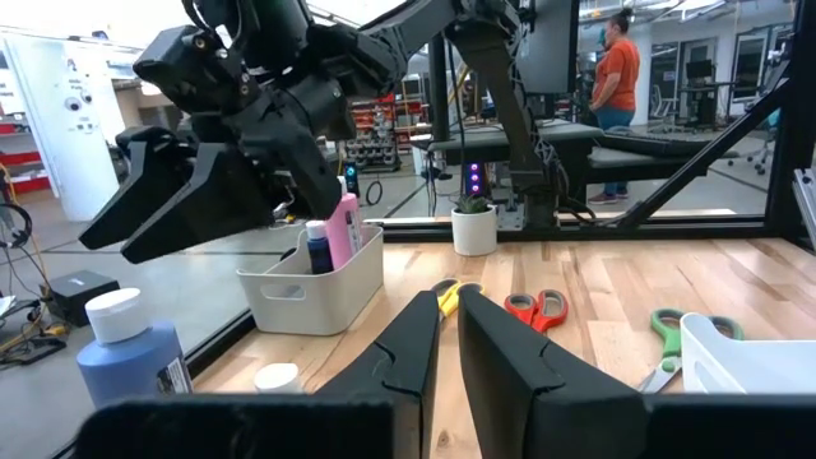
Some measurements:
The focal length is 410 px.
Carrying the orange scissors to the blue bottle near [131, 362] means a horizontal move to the left in the frame.
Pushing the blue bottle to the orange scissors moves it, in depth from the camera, farther
